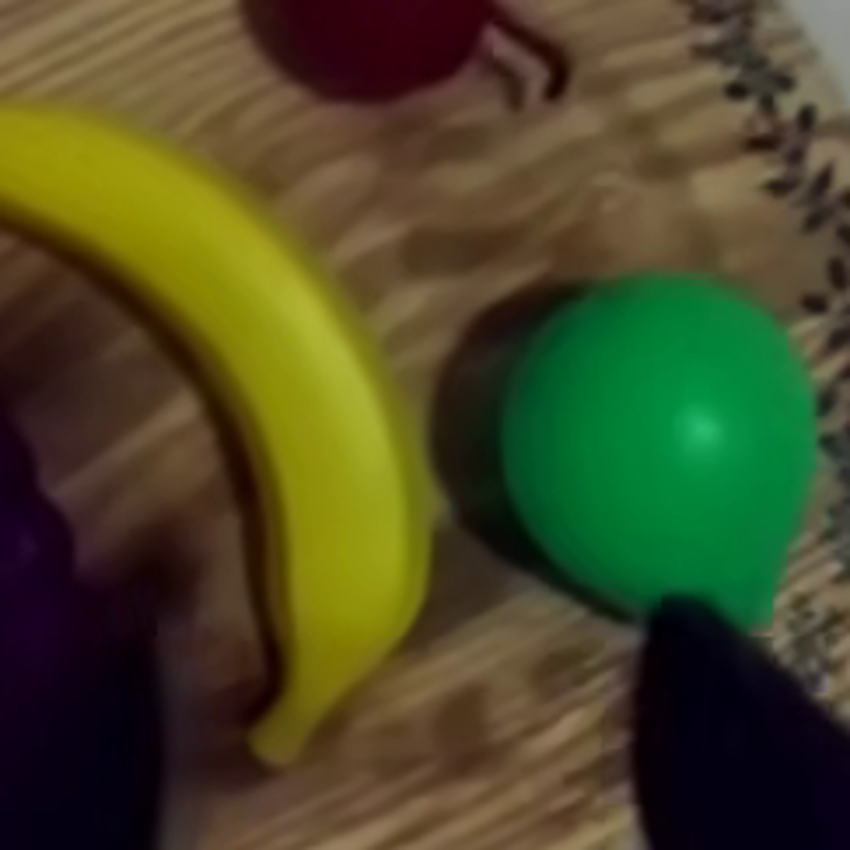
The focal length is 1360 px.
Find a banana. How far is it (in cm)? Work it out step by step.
Position in the image: (82, 180)
Opposite edges: (61, 111), (382, 661)
Span in pixels = sqrt((382 - 61)^2 + (661 - 111)^2) = 637 px
Actual span: about 13.3 cm
Depth = focal length * actual span / span in pixels = 1360 * 13.3 / 637 = 28.4 cm
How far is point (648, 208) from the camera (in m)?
0.327
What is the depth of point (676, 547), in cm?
27.2
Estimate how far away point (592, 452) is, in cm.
26.9
